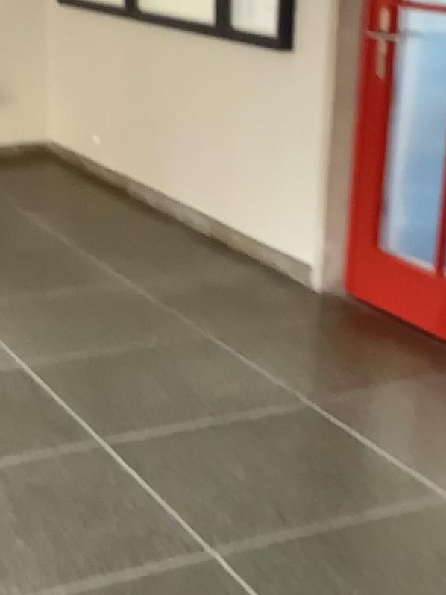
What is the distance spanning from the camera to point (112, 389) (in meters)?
3.75

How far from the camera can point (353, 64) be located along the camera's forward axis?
443cm

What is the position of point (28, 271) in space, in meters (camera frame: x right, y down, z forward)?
(-0.79, -0.10, 4.90)

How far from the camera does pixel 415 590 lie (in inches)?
105

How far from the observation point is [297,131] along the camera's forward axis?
4.77m

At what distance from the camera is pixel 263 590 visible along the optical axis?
105 inches

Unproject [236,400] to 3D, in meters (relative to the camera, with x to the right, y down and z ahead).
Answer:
(0.04, 0.32, 3.69)

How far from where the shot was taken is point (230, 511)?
3006 mm

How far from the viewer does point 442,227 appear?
4.16m

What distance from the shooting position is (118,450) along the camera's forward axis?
3326 mm

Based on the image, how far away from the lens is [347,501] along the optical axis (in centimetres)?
308

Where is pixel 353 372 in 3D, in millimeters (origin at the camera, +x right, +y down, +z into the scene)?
(425, 246, 3943)
